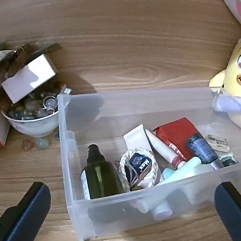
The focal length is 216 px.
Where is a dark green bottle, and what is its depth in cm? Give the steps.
Position in the image: (99, 175)
Edges: (81, 174), (114, 167)
Apparent size = √((114 - 81)² + (174 - 167)²) = 34 px
Real size ≈ 3.5 cm
Depth = focal length · real size / apparent size = 216 · 3.5 / 34 = 22.2 cm
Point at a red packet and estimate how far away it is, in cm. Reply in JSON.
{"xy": [176, 131], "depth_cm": 30.2}
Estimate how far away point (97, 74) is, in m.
0.358
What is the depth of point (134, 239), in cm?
19.8
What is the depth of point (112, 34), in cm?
32.4
